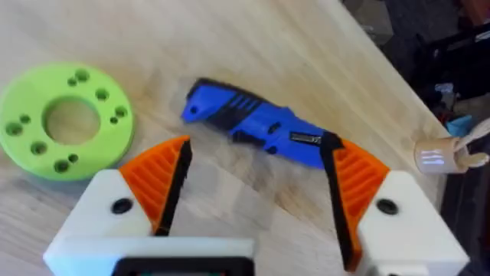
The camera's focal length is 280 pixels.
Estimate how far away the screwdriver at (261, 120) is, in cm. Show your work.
Actual size ≈ 4.5 cm
Edges: (253, 145), (268, 102)
Apparent size = √((268 − 253)² + (145 − 102)²) = 46 px
Depth = focal length × actual size ÷ apparent size = 280 × 4.5 ÷ 46 = 27.4 cm
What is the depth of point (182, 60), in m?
0.280
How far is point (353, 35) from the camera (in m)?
0.422
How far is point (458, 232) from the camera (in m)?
0.439
